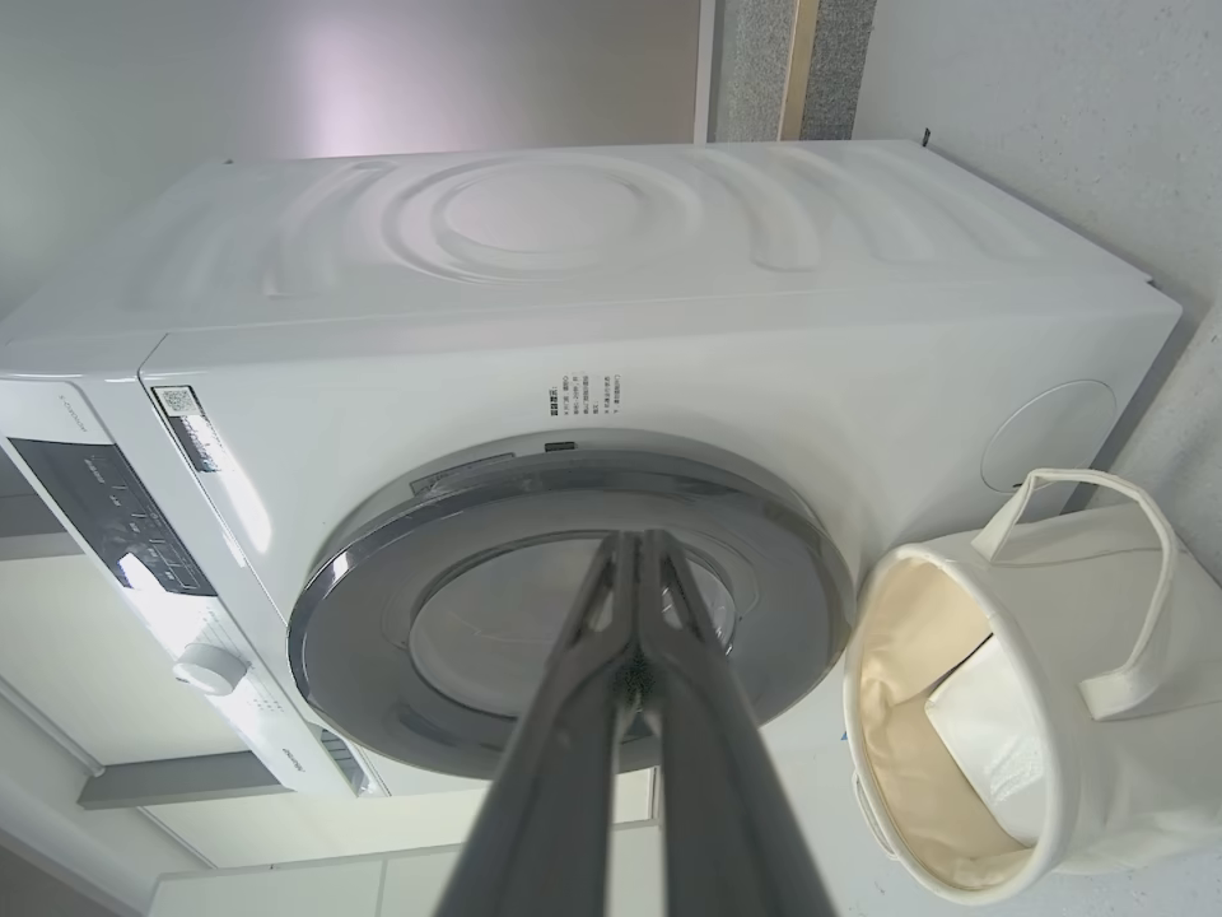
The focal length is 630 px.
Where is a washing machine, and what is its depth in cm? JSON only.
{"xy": [392, 371], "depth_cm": 38.0}
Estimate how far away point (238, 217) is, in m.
0.540
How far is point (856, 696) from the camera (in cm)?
63.2
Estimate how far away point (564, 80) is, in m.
1.130
